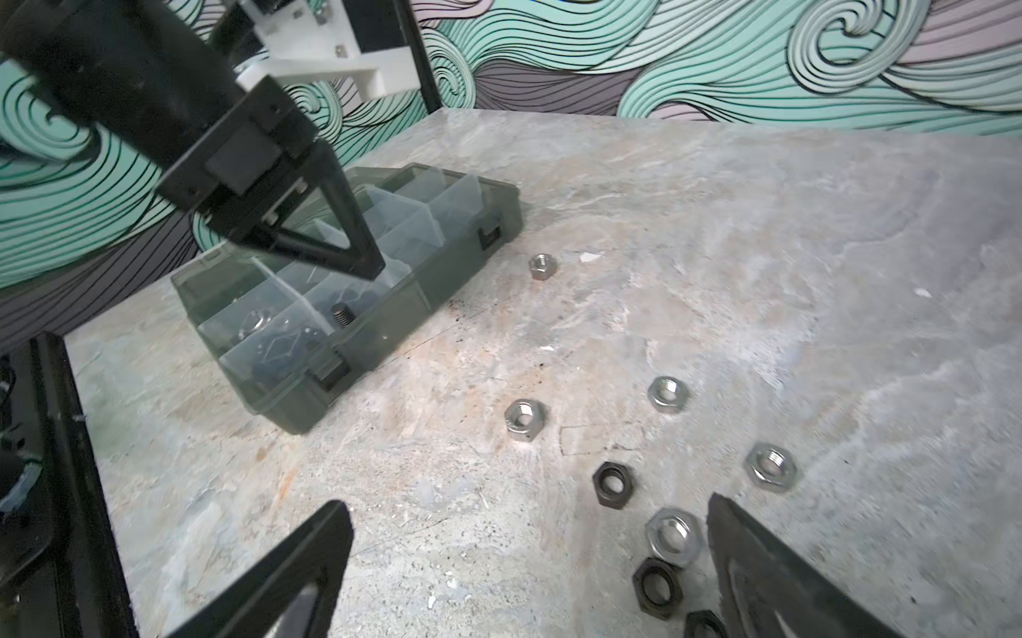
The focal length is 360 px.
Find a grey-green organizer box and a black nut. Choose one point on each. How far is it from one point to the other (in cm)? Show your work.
Grey-green organizer box: pixel (402, 198), depth ≈ 39.9 cm
Black nut: pixel (612, 470), depth ≈ 21.2 cm
Offset across the image ≈ 28.0 cm
Depth offset = 39.9 − 21.2 = 18.7 cm
Distance = √(offset across the image² + depth offset²) = √(28.0² + 18.7²) = 33.7 cm
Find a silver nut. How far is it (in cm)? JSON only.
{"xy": [672, 532], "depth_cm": 19.3}
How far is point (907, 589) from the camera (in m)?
0.16
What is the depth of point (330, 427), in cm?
28.5
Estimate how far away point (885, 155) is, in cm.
37.3
